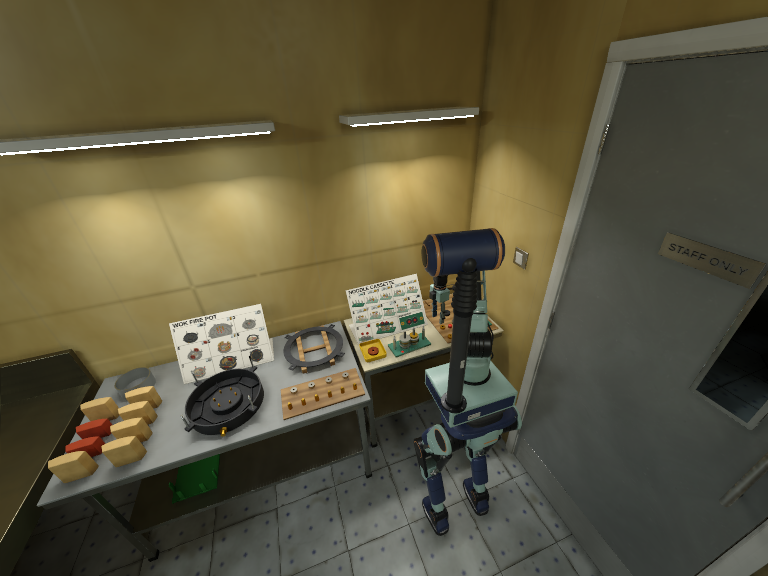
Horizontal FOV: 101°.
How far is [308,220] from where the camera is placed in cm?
155.1

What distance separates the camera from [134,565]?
1582mm

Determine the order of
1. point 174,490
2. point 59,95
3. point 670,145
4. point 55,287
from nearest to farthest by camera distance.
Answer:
point 670,145 < point 59,95 < point 55,287 < point 174,490

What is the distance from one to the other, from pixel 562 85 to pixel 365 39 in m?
0.779

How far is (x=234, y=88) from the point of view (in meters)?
1.211

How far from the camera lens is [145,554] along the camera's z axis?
155.5 cm

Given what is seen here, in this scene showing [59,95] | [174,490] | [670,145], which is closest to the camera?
[670,145]

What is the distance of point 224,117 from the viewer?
1244 mm

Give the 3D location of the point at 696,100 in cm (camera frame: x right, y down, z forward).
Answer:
(78.9, -47.3, 79.8)

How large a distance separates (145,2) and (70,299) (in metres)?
1.190

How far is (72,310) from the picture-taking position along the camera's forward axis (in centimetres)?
139.6

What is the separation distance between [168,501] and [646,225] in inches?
91.75

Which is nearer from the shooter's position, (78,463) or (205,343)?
(78,463)

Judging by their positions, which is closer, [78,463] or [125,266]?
[78,463]

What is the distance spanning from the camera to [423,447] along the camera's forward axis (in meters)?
1.528

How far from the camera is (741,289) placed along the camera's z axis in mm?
794

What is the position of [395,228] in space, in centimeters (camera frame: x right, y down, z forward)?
(6.3, -32.6, 173.1)

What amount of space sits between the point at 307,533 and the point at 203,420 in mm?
875

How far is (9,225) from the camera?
1.186 m

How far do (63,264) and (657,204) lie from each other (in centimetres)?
216.1

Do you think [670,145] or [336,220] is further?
[336,220]

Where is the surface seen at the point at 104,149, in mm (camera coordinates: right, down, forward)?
(-1035, -513, 1171)

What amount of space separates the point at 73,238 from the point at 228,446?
40.99 inches
